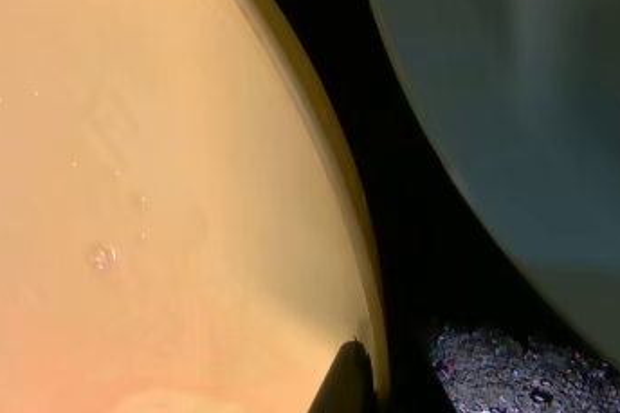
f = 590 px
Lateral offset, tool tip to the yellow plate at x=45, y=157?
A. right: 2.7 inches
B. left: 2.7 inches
B. left: 2.7 inches
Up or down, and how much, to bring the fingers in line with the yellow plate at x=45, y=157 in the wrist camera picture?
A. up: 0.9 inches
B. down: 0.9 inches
A. up: 0.9 inches
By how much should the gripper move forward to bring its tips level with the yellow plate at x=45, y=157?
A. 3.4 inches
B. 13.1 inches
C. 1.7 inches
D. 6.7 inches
C. 1.7 inches
